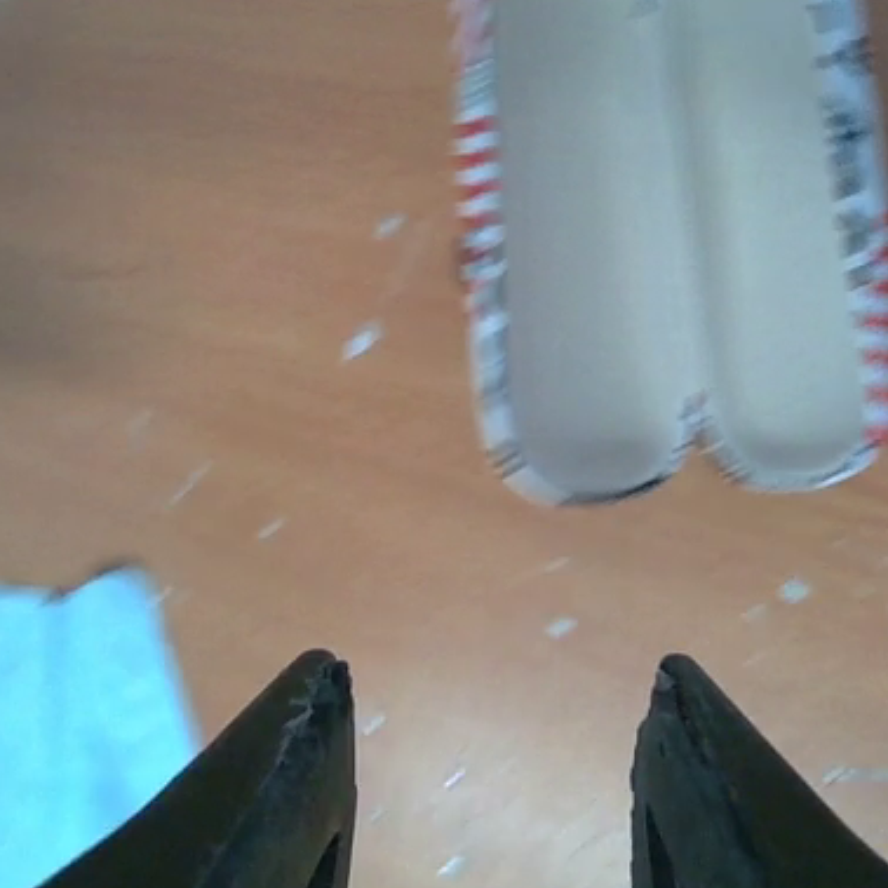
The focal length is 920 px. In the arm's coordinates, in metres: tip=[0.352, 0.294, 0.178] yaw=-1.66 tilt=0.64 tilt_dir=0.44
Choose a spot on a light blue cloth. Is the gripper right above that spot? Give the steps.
Light blue cloth: at (74, 717)
Going straight down, the gripper lands at: (721, 521)
Gap right in the image ≈ -0.233 m
Gap up in the image ≈ -0.078 m
Image right, in the arm's axes = (cos(yaw), sin(yaw)) = (cos(-1.66), sin(-1.66)) = (-0.089, -0.996)
Image up, in the arm's axes = (-sin(yaw), cos(yaw)) = (0.996, -0.089)
Move = gap right × image right + gap up × image up = -0.233 × (-0.089, -0.996) + (-0.078) × (0.996, -0.089) = (-0.057, 0.239) m
New position = tip + move = (0.352, 0.294) + (-0.057, 0.239) = (0.295, 0.533) m
Distance to move = √((-0.057)² + 0.239²) = 0.246 m
Lined up (within 0.02 m)? 0.246 ≥ 0.02, so no
